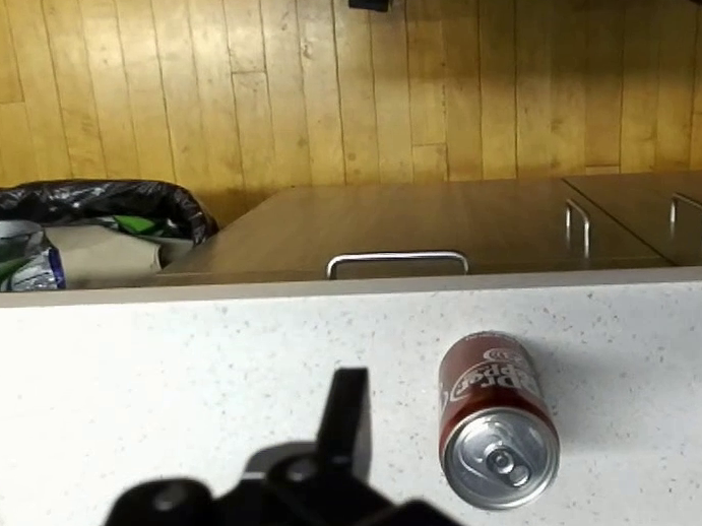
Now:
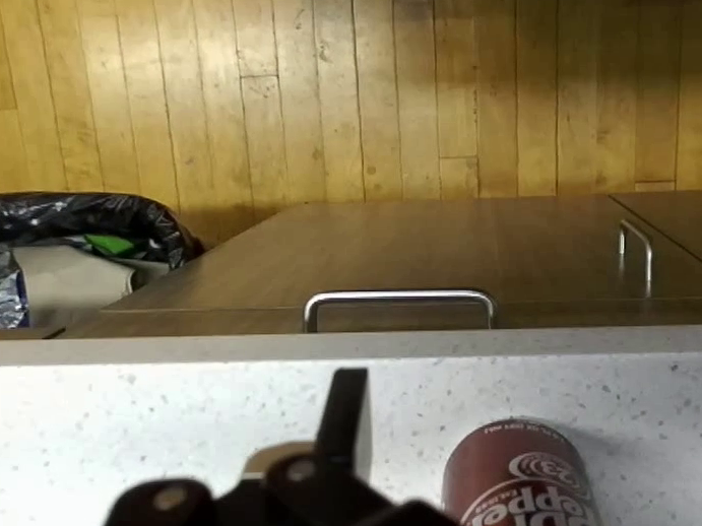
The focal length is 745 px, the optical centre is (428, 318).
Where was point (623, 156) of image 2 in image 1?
[574, 143]
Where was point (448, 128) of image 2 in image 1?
[420, 119]
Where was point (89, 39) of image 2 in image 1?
[92, 38]
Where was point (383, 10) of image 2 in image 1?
[360, 13]
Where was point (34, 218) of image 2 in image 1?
[75, 202]
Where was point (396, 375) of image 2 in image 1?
[405, 303]
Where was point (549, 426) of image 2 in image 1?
[509, 336]
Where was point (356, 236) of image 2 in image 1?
[346, 214]
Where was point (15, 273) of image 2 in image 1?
[47, 250]
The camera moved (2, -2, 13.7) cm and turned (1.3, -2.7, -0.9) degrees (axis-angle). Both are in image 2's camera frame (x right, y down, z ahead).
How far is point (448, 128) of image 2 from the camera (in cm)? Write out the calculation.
Match in image 1: (420, 119)
Lens distortion: small
With the camera's turn undone = (420, 119) rotated by (-1.3, 2.7, 0.9) degrees = (458, 137)
Shift in x = 458 - 448 = 10 px
Pixels from centre = 458 - 428 = 30 px
Depth = (focal length * move right - pixels from centre * move ahead) / shift = (745 * 2 - 30 * 13.7) / 10 = (1490 - 411) / 10 = 1079 / 10 = 107.9 cm
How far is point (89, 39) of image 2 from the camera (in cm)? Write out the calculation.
Match in image 1: (92, 38)
Lens distortion: small
With the camera's turn undone = (92, 38) rotated by (-1.3, 2.7, 0.9) degrees = (140, 58)
Shift in x = 140 - 89 = 51 px
Pixels from centre = 140 - 428 = -288 px
Depth = (focal length * move right - pixels from centre * move ahead) / shift = (745 * 2 - (-288) * 13.7) / 51 = (1490 - (-3945.6)) / 51 = 5435.6 / 51 = 106.6 cm
